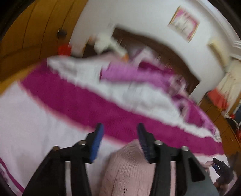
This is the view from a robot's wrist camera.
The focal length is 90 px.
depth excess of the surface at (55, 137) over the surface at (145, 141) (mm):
65
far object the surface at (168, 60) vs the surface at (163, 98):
surface at (168, 60)
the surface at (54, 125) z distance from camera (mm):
168
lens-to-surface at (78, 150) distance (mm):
65
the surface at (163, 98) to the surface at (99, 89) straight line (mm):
333
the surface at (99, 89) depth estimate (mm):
376
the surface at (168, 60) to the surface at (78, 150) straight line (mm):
1870
